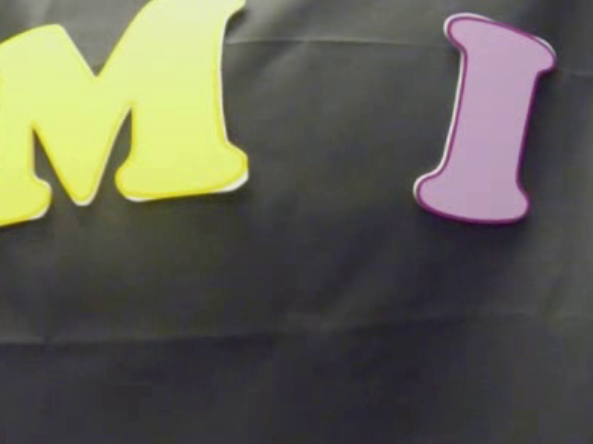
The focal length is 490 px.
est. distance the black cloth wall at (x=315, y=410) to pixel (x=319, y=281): 16.4 centimetres
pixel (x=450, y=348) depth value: 48.8 centimetres
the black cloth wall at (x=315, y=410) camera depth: 49.5 centimetres
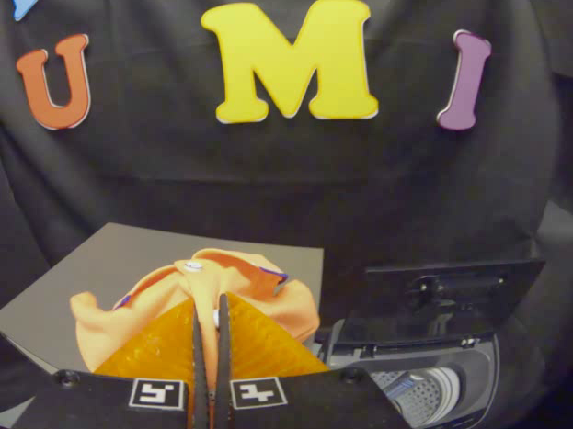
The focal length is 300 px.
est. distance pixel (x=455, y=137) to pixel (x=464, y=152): 5.9 centimetres
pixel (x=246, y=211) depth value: 79.6 centimetres
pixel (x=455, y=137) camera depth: 67.3 centimetres
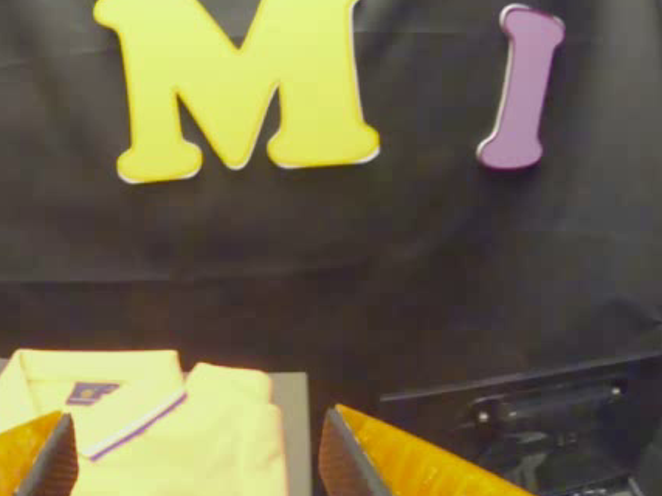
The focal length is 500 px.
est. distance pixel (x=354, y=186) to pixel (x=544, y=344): 52.3 centimetres
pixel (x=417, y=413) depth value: 39.2 centimetres
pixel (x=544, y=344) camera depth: 88.5 centimetres
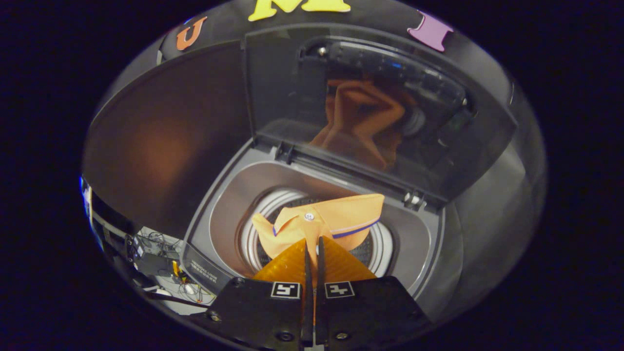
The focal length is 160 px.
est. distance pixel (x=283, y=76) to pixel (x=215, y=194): 22.4 centimetres
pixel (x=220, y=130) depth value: 24.1 centimetres
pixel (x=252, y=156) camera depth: 24.4 centimetres
